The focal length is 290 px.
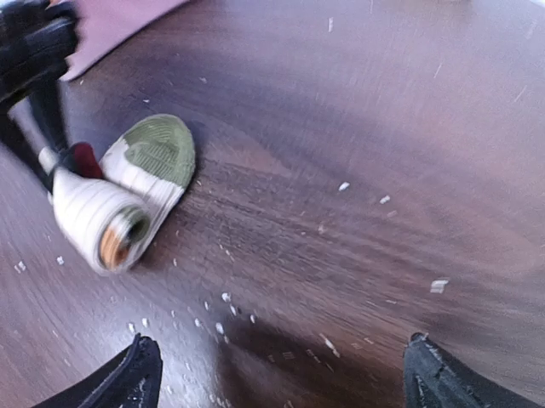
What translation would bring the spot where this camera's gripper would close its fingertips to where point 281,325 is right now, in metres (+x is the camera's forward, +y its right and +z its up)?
(0.027, 0.000, 0.001)

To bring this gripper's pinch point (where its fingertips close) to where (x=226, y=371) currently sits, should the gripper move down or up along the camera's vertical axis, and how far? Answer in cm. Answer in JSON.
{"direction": "down", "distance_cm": 2.2}

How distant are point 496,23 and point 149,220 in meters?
0.337

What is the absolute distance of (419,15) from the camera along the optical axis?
0.197 metres

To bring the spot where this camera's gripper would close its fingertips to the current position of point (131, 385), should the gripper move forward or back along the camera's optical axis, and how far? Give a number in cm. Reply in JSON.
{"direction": "back", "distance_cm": 2.1}

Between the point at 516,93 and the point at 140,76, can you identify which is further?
the point at 140,76

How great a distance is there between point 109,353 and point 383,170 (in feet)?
0.579

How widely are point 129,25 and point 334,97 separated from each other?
24.3 cm

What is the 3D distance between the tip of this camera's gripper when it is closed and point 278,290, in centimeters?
3.7

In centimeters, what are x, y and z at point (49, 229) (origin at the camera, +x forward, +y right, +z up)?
(16.6, -16.6, -2.0)

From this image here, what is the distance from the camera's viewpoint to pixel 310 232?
0.442ft

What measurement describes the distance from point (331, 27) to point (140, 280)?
0.225 metres

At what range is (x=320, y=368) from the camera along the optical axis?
108mm

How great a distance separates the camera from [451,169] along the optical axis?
0.135 meters

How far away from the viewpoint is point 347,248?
0.128 meters

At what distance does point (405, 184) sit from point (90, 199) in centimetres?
15.7

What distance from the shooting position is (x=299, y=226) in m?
0.137

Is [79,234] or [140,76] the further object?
[140,76]

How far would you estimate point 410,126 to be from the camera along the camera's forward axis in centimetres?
15.0

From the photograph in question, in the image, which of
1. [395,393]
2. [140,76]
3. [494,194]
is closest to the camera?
[395,393]

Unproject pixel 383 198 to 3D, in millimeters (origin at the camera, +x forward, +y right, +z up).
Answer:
(135, 52, 2)

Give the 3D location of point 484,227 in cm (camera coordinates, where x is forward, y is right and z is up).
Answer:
(11.9, 10.4, -1.3)

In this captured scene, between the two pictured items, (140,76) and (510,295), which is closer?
(510,295)

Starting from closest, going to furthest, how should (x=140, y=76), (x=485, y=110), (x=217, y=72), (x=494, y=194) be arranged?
(x=494, y=194), (x=485, y=110), (x=217, y=72), (x=140, y=76)

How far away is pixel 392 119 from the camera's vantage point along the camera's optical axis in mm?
154

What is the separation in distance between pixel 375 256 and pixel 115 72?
0.898 feet

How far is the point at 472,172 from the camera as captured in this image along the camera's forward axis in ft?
0.432
